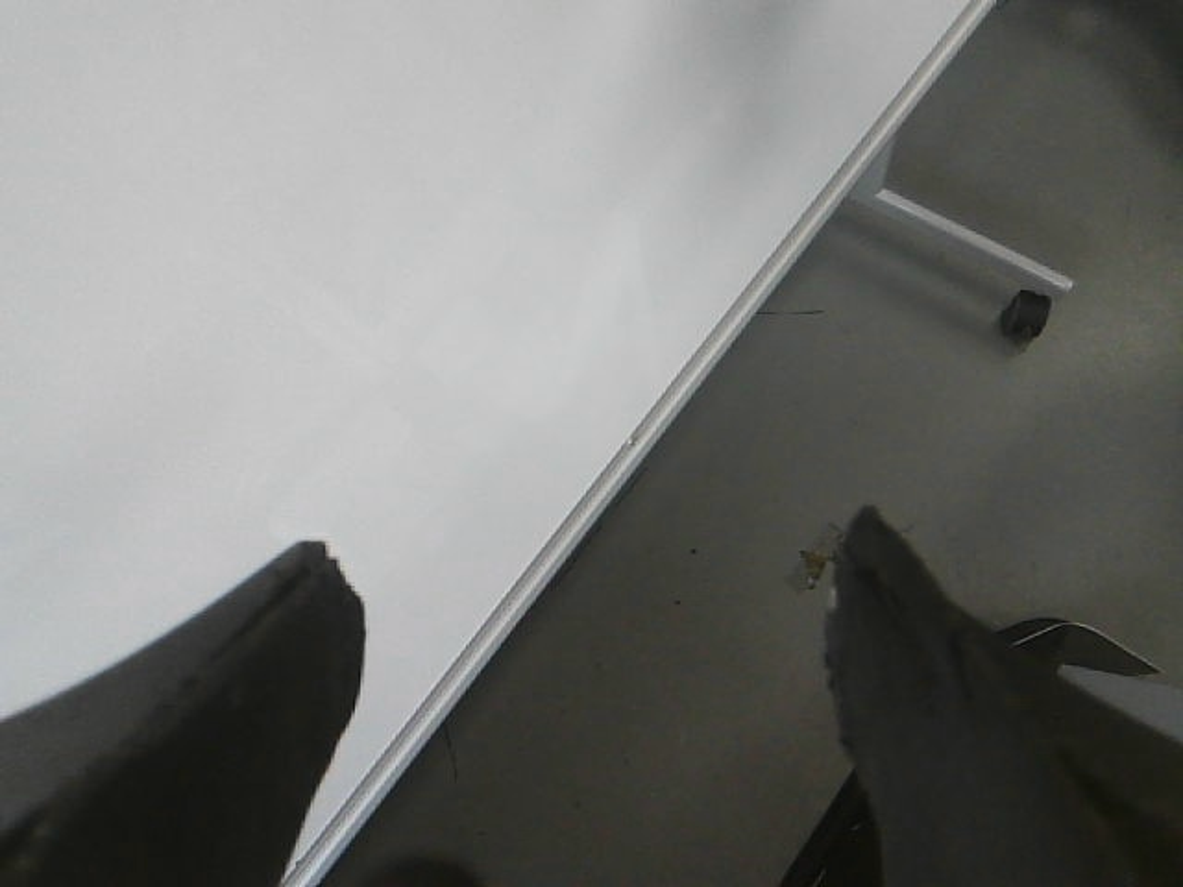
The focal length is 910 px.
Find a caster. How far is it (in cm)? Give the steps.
Location: (1021, 315)
Edge pixels: (1011, 343), (1036, 292)
Span in the image = sqrt((1036 - 1011)^2 + (343 - 292)^2) = 57 px
Actual span: about 6.8 cm
Distance = focal length * actual span / span in the image = 910 * 6.8 / 57 = 108.6 cm
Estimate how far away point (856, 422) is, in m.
1.126
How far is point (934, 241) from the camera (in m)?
1.167
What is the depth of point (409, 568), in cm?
42.2
